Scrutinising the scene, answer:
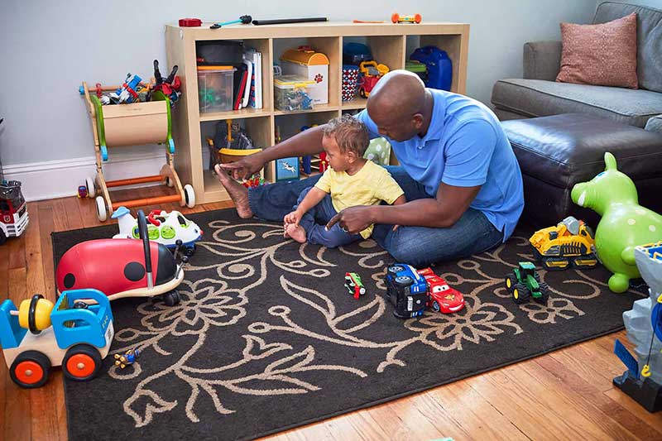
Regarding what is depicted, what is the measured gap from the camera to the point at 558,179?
8.05ft

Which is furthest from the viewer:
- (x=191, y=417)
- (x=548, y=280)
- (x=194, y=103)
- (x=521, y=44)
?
(x=521, y=44)

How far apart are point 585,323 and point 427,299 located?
0.50 meters

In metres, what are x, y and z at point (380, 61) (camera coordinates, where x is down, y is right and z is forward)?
(-0.89, 0.28, 3.48)

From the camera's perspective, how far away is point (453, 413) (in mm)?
1563

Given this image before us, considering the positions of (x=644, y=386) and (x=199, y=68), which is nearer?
(x=644, y=386)

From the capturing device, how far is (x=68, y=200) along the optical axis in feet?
10.1

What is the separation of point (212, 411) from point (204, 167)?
207cm

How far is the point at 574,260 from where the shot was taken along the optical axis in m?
2.33

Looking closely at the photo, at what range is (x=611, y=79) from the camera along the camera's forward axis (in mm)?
3629

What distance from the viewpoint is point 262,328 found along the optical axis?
1913 mm

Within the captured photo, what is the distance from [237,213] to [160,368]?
1.21 m

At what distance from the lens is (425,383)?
1659 millimetres

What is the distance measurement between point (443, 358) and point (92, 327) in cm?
97

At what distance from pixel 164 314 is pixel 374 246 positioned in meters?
0.90

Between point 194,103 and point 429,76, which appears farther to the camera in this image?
point 429,76

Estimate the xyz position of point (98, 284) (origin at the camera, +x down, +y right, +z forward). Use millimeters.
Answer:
(196, -718, 1907)

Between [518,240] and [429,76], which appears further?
[429,76]

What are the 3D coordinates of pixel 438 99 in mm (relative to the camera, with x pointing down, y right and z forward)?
(-432, 386, 2213)

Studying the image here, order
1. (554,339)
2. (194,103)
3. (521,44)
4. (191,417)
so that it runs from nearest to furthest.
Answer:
(191,417) < (554,339) < (194,103) < (521,44)

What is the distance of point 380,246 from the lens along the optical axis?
250cm

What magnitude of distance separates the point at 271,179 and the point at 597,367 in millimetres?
1880

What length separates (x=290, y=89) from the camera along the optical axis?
308 centimetres
